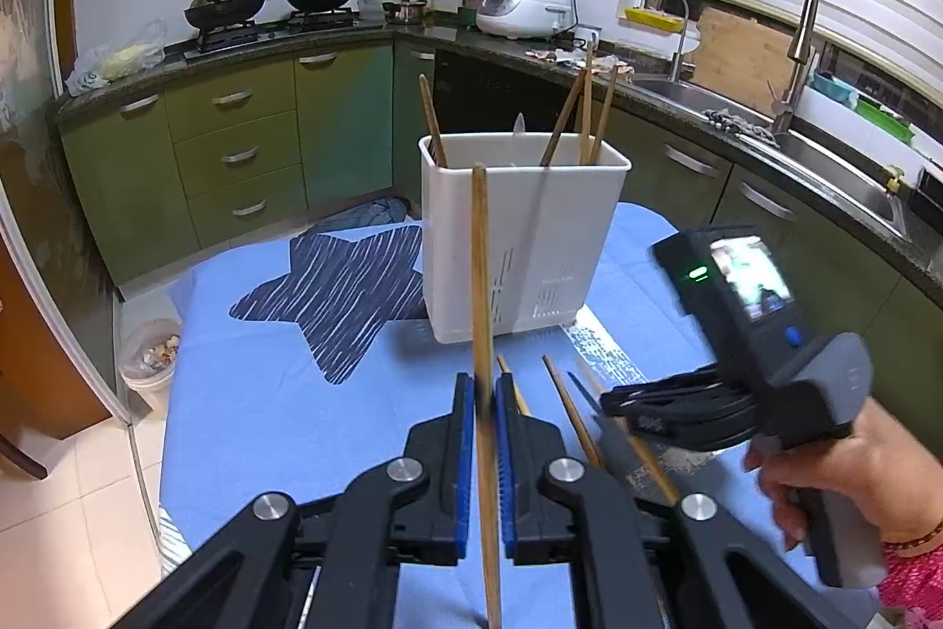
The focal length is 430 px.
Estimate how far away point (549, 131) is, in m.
1.048
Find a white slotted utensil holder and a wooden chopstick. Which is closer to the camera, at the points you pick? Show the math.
White slotted utensil holder: at (521, 238), depth: about 29.6 cm
Wooden chopstick: at (483, 356), depth: about 13.3 cm
Comparison: 13.3 < 29.6
Closer: wooden chopstick
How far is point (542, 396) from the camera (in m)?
0.319
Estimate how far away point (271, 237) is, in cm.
159.2
